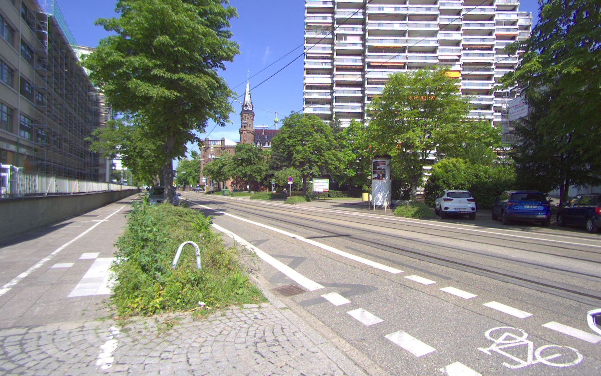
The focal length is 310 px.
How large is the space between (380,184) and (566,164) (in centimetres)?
1134

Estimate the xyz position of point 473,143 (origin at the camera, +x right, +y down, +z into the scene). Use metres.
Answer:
(24.96, -6.52, 45.03)

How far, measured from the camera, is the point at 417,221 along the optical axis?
14.6 m

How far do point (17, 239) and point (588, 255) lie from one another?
1342 centimetres

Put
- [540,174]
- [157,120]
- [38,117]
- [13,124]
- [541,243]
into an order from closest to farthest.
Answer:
[541,243] → [157,120] → [540,174] → [13,124] → [38,117]

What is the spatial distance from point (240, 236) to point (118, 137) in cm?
1761

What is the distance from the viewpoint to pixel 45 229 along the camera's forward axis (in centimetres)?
939

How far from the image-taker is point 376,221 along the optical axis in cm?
1412

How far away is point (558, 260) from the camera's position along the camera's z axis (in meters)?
6.38

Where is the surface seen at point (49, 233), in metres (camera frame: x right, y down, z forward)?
(-7.04, 1.15, 8.58)

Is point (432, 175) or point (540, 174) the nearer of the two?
point (540, 174)

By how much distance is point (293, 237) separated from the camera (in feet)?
30.7

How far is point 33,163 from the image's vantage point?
36.5 m

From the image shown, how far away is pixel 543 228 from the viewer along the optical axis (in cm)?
1272

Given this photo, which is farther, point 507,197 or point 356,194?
point 356,194

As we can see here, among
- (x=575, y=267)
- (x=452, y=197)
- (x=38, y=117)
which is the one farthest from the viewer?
(x=38, y=117)

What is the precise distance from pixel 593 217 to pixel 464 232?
5535 millimetres

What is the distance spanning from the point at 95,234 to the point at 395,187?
1040 inches

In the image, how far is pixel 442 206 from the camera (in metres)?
17.3

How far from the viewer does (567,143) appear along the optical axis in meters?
16.4

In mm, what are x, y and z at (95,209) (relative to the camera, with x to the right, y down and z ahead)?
(-11903, 1050, 17730)

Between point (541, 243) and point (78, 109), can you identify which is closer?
point (541, 243)

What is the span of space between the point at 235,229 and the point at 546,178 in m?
18.9
